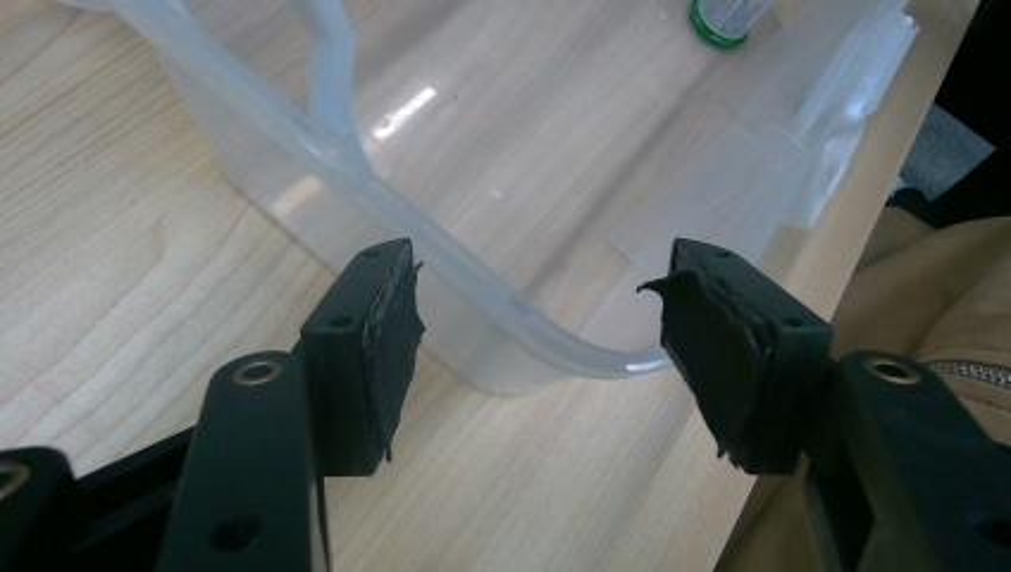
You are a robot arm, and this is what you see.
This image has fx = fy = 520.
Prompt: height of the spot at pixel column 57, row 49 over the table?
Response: It's 0 mm up.

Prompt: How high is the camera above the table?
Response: It's 207 mm up.

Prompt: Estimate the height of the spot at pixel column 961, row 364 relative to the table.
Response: Its height is 43 mm.

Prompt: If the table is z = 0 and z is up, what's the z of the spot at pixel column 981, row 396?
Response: It's 49 mm up.

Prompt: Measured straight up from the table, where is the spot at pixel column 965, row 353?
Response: Its height is 43 mm.

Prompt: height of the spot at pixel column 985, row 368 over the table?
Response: It's 50 mm up.

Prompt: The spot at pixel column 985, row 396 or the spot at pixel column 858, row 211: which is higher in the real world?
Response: The spot at pixel column 985, row 396 is higher.

